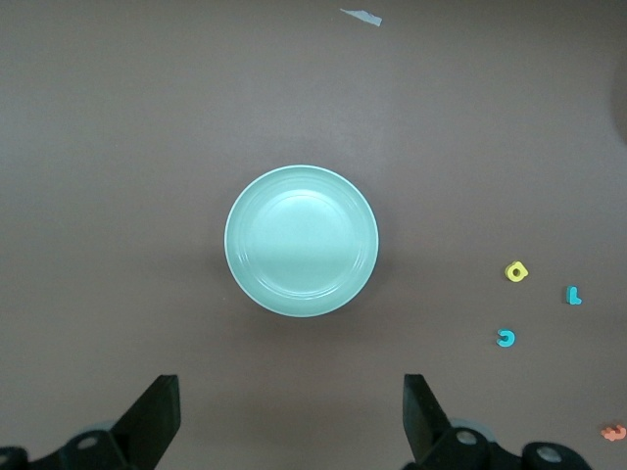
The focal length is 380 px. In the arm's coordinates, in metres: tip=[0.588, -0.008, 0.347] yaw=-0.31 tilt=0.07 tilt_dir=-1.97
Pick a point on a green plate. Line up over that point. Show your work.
Green plate: pixel (301, 235)
Where the gripper would land: (310, 245)
Error right in the image ≈ -0.012 m
Error up in the image ≈ 0.013 m
Image right, in the arm's axes = (cos(yaw), sin(yaw)) = (cos(-0.31), sin(-0.31)) = (0.952, -0.305)
Image up, in the arm's axes = (-sin(yaw), cos(yaw)) = (0.305, 0.952)
Move = error right × image right + error up × image up = -0.012 × (0.952, -0.305) + 0.013 × (0.305, 0.952) = (-0.007, 0.016) m
Goal = tip + move = (0.588, -0.008) + (-0.007, 0.016) = (0.581, 0.008) m
Distance to move = √((-0.007)² + 0.016²) = 0.017 m
Lined up to begin with (within 0.02 m)? 0.017 < 0.02, so yes
